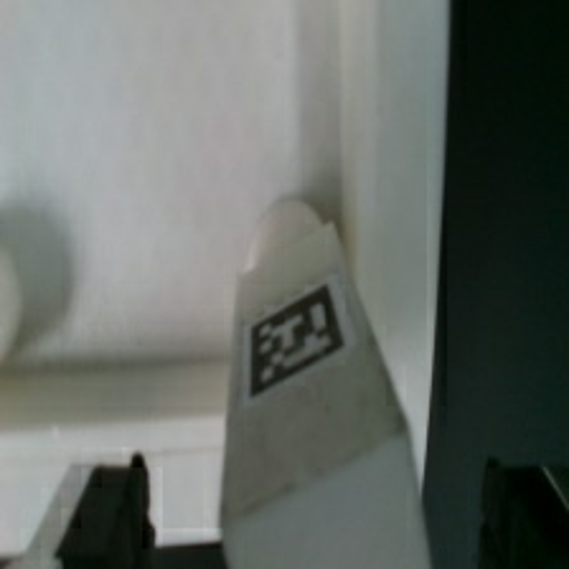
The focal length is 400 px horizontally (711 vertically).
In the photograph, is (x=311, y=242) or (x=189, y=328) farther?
(x=189, y=328)

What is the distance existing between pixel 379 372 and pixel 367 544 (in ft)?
0.055

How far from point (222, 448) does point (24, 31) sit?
99 millimetres

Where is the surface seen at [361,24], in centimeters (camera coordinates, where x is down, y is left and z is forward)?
(-4.8, -2.4, 13.4)

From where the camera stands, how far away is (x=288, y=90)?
14.0 centimetres

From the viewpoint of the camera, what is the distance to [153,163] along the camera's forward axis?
0.140 m

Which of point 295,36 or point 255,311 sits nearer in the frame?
point 255,311

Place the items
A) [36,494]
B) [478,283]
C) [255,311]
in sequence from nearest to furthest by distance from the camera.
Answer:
1. [255,311]
2. [36,494]
3. [478,283]

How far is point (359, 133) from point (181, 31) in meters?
0.062

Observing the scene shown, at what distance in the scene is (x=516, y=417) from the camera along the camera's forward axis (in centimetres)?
17.5

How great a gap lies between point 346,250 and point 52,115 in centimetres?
10.3

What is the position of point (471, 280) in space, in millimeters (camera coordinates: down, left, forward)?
(0, -73, 161)

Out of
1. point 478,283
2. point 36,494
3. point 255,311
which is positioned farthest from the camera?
point 478,283

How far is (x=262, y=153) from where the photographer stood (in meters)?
0.143

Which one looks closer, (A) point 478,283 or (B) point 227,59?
(B) point 227,59

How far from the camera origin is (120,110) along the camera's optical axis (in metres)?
0.136

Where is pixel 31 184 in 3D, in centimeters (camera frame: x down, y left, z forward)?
(-1.8, 8.8, 13.8)

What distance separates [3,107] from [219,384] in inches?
3.47

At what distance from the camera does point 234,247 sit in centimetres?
14.8

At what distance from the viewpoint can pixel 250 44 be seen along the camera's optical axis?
136 millimetres

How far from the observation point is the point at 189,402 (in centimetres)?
13.3

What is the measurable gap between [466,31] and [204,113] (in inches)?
3.70

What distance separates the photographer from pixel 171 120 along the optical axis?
13.8 centimetres
